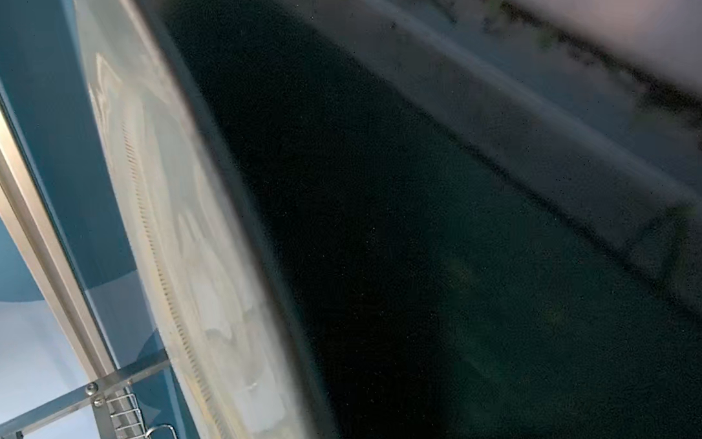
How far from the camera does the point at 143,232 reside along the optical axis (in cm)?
17.4

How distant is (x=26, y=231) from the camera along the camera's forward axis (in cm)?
29.8

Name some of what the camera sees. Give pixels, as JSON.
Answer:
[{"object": "plate", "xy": [212, 288]}]

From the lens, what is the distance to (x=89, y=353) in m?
0.42

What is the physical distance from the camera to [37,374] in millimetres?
462
